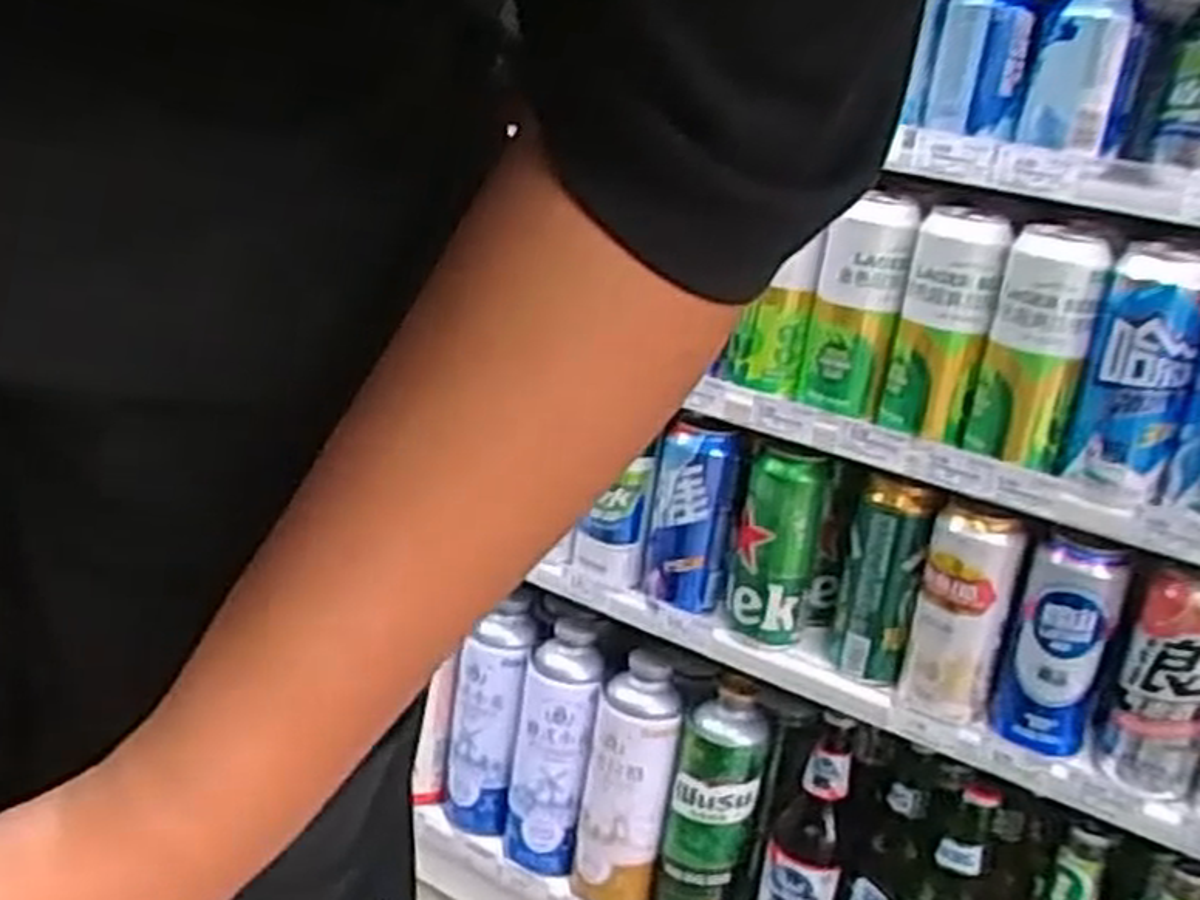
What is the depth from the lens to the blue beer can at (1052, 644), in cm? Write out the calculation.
Edge pixels: (1090, 538), (1025, 749)
Physical size across the line of sight ~ 15.3 cm
Apparent size = sqrt((1090 - 1025)**2 + (749 - 538)**2) = 221 px
Focal length ~ 1210 px
Depth = focal length * physical size / apparent size = 1210 * 15.3 / 221 = 83.8 cm
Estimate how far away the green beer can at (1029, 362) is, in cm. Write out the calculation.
Edge pixels: (1069, 225), (1003, 461)
Physical size across the line of sight ~ 16.6 cm
Apparent size = sqrt((1069 - 1003)**2 + (461 - 225)**2) = 245 px
Depth = focal length * physical size / apparent size = 1210 * 16.6 / 245 = 82.0 cm
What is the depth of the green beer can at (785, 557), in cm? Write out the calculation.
Edge pixels: (796, 450), (757, 642)
Physical size across the line of sight ~ 15.7 cm
Apparent size = sqrt((796 - 757)**2 + (642 - 450)**2) = 196 px
Depth = focal length * physical size / apparent size = 1210 * 15.7 / 196 = 96.9 cm
